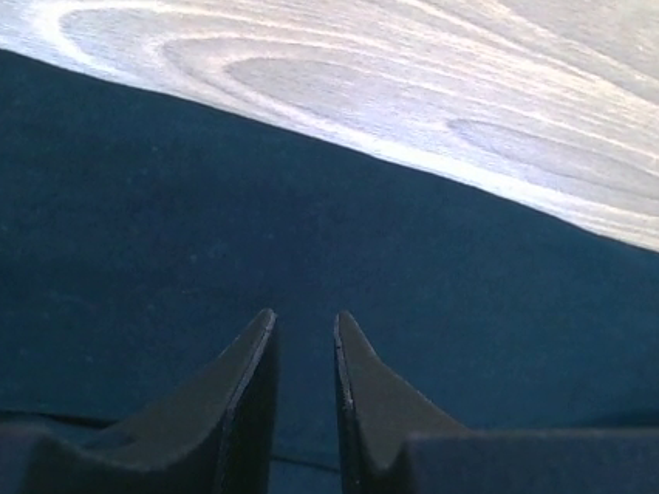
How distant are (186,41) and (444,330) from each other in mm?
156

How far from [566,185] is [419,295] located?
0.090 m

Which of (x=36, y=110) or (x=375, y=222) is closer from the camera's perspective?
(x=36, y=110)

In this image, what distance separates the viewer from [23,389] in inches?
8.15

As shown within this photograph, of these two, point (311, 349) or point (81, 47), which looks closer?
point (81, 47)

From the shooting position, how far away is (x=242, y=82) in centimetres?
22.5

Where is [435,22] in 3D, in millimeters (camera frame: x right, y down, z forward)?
(44, -93, 250)

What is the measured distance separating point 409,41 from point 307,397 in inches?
5.89

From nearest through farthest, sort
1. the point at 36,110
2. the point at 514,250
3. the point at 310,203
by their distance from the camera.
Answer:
the point at 36,110
the point at 310,203
the point at 514,250

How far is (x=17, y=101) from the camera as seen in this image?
0.199 meters

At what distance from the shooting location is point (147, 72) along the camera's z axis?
21.3 cm

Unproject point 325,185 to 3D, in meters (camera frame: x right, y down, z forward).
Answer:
(-0.001, -0.024, 0.238)

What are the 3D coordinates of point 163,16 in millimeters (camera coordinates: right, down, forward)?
(-59, -81, 213)

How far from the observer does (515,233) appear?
10.63 inches

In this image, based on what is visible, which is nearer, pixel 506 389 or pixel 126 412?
pixel 126 412

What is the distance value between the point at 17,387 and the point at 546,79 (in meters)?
0.248

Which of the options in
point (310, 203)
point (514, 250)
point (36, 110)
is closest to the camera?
point (36, 110)

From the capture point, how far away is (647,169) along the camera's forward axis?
29.7cm

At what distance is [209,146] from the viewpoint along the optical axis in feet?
0.724

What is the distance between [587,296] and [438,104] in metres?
0.118

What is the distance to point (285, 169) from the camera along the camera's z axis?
0.760 ft

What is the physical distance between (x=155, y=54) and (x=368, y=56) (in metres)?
0.082

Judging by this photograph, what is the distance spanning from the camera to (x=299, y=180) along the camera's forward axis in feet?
0.768
